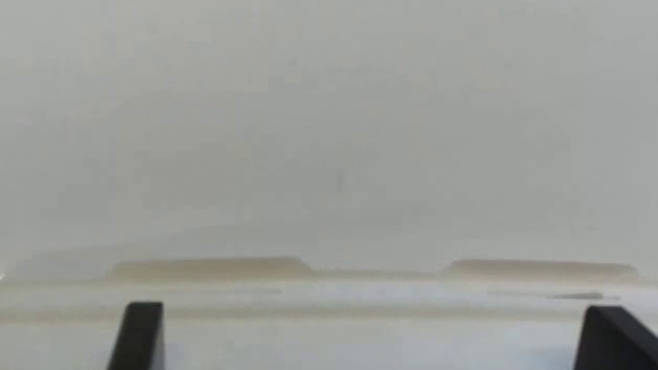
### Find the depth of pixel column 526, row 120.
~23.4 centimeters

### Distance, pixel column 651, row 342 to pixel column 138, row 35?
~15.0 centimeters

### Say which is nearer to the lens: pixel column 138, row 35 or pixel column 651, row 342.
pixel column 651, row 342

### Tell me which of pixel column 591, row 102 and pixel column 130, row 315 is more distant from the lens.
pixel column 591, row 102

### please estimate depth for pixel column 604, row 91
~23.7 centimeters

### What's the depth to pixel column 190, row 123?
~22.1 centimeters

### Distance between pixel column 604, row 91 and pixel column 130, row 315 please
~15.7 centimeters

